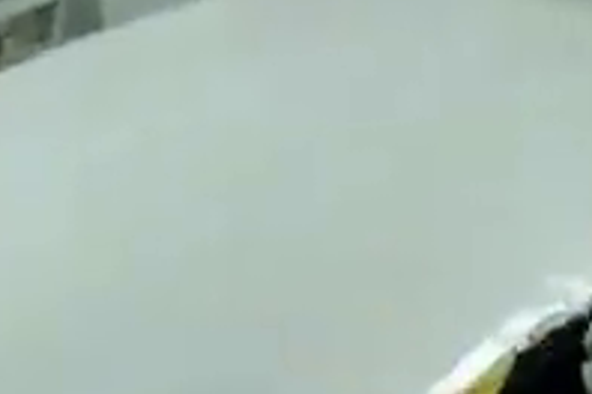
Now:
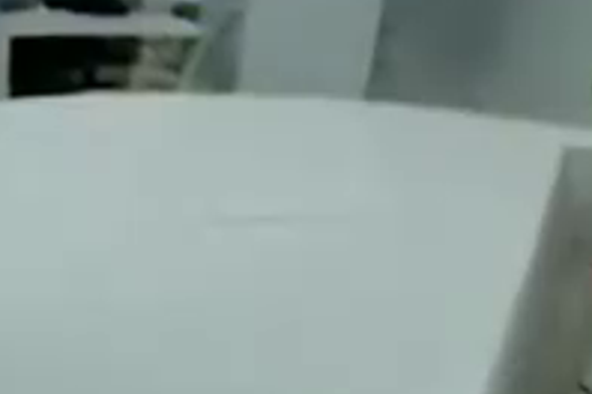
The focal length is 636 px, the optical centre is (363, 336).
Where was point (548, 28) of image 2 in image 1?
out of view
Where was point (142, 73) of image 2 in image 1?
[7, 56]
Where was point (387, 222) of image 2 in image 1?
[350, 75]
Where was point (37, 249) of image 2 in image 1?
out of view
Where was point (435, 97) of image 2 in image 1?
out of view
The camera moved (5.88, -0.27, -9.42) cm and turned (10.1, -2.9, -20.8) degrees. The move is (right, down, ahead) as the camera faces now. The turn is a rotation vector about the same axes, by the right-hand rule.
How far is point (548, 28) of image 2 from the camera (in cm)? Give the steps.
In image 1: out of view, so can't triangulate
Depth by eye ≈ 279.5 cm
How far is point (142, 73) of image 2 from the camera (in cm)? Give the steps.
In image 1: (7, 56)
Lens distortion: too large to triangulate
Depth by eye ≈ 278.5 cm
